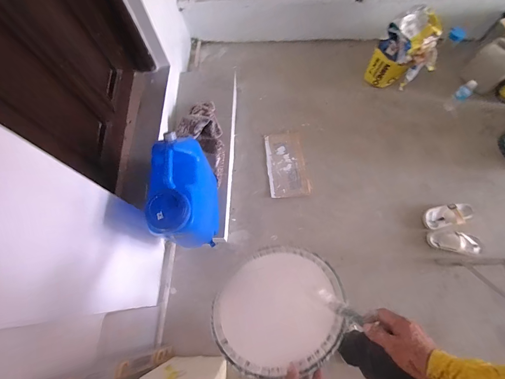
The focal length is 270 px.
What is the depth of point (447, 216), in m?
1.264
